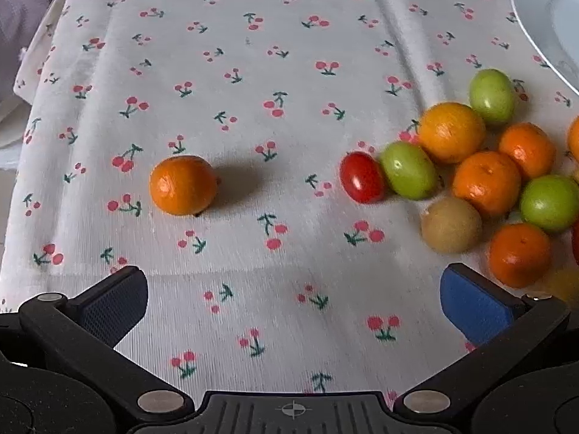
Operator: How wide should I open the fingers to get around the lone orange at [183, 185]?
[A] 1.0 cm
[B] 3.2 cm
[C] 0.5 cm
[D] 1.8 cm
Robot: [B] 3.2 cm
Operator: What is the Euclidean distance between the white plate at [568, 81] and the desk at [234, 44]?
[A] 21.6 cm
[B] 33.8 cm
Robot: [A] 21.6 cm
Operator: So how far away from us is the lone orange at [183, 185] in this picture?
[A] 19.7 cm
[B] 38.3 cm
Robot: [A] 19.7 cm
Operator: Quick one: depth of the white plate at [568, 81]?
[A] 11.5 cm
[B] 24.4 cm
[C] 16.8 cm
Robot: [B] 24.4 cm
